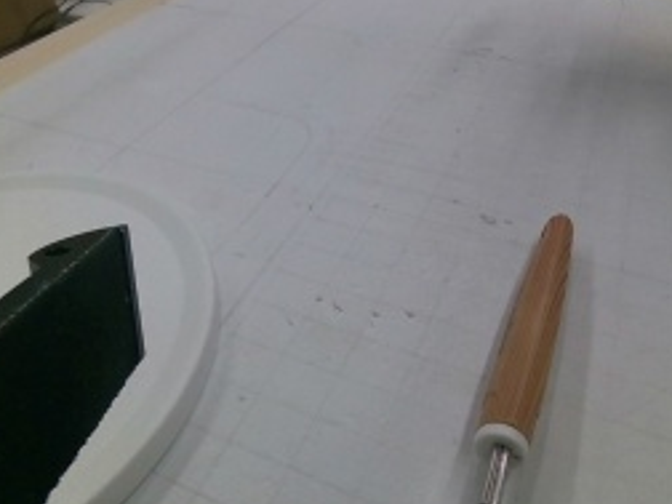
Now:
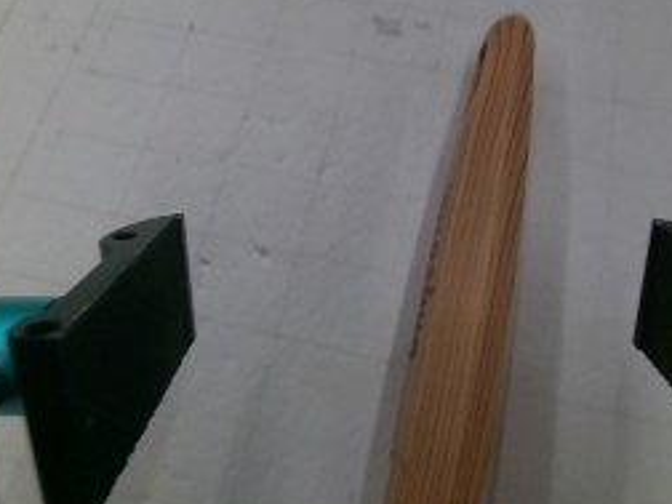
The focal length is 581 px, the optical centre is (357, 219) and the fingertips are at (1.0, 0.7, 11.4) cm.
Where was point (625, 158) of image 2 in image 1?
[628, 299]
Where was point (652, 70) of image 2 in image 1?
[645, 258]
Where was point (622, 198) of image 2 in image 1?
[626, 318]
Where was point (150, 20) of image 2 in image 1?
[353, 199]
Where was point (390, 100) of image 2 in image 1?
[488, 253]
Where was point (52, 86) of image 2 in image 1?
[295, 222]
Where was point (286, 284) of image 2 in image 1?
[423, 330]
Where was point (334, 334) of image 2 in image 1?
[450, 357]
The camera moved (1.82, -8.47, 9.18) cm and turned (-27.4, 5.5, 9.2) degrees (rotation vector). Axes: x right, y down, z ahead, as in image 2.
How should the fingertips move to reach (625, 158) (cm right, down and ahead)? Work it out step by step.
In image 1: (628, 299)
Lens distortion: small
Corrected for the turn = (628, 299) rotated by (27.4, -5.5, -9.2) degrees = (564, -27)
Shift in y = -27 - 158 = -185 px
Pixels from centre = -27 - 219 = -246 px
Depth = (focal length * move down - pixels from centre * move ahead) / shift = (581 * (-8.47) - (-246) * 9.18) / (-185) = (-4921.07 - (-2258.28)) / (-185) = -2662.79 / (-185) = 14.4 cm
Right of the camera = (x - centre x) * depth / focal length = (625 - 357) * 14.4 / 581 = 6.6 cm
Down from the camera = (y - centre y) * depth / focal length = (158 - 219) * 14.4 / 581 = -1.5 cm
Offset = (right, down, depth) - fingertips = (6.6, -1.5, 14.4) - (1.0, 0.7, 11.4) = (5.6, -2.2, 3.0) cm
Is that point where the fingertips would close? no
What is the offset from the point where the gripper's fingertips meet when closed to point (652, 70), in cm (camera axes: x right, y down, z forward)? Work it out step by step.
In image 1: (645, 258)
Lens distortion: small
Corrected for the turn = (645, 258) rotated by (27.4, -5.5, -9.2) degrees = (583, -76)
Shift in y = -76 - 70 = -146 px
Pixels from centre = -76 - 219 = -295 px
Depth = (focal length * move down - pixels from centre * move ahead) / shift = (581 * (-8.47) - (-295) * 9.18) / (-146) = (-4921.07 - (-2708.1)) / (-146) = -2212.97 / (-146) = 15.2 cm
Right of the camera = (x - centre x) * depth / focal length = (652 - 357) * 15.2 / 581 = 7.7 cm
Down from the camera = (y - centre y) * depth / focal length = (70 - 219) * 15.2 / 581 = -3.9 cm
Offset = (right, down, depth) - fingertips = (7.7, -3.9, 15.2) - (1.0, 0.7, 11.4) = (6.7, -4.6, 3.8) cm
Is that point where the fingertips would close? no
